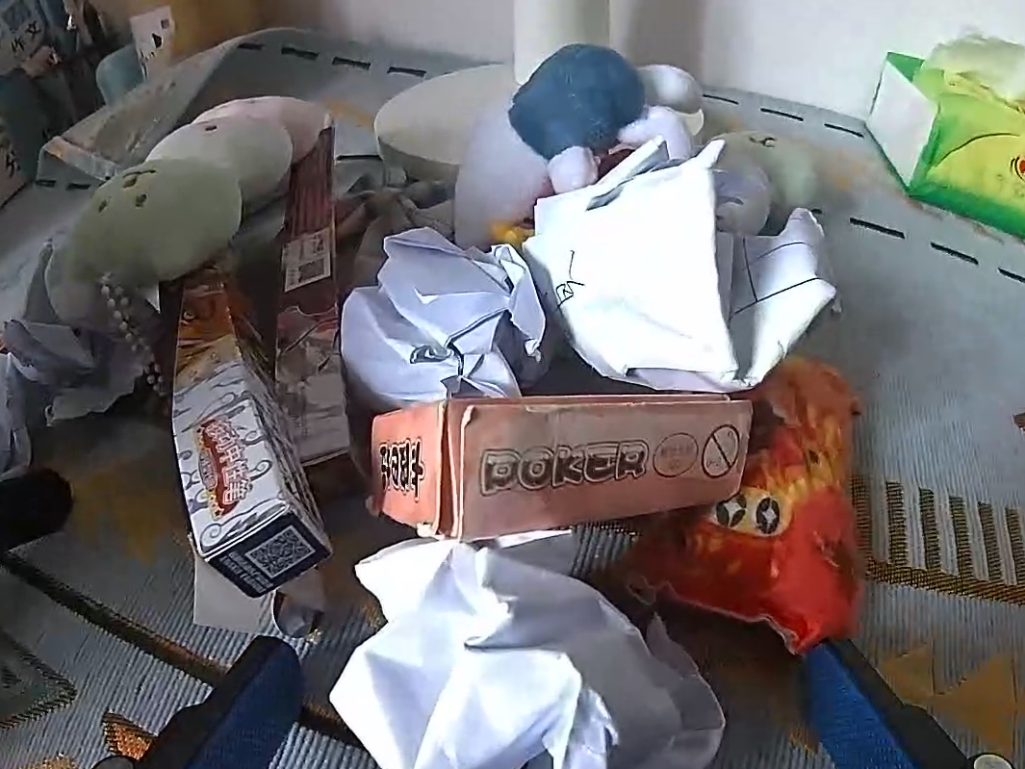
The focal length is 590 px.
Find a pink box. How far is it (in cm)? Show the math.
Pixel: (572, 465)
Endpoints: (562, 396), (565, 528)
Apparent span = √((565 − 562)² + (528 − 396)²) = 132 px
Real span ≈ 1.9 cm
Depth = focal length × real span ÷ apparent span = 590 × 1.9 ÷ 132 = 8.5 cm
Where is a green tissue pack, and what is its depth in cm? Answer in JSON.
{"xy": [995, 166], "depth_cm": 20.0}
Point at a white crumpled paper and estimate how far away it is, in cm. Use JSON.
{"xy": [514, 696], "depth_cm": 6.6}
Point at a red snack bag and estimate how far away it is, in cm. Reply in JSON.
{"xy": [783, 503], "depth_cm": 10.8}
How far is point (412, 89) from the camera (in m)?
0.263
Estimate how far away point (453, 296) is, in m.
0.119
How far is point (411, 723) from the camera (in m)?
0.072
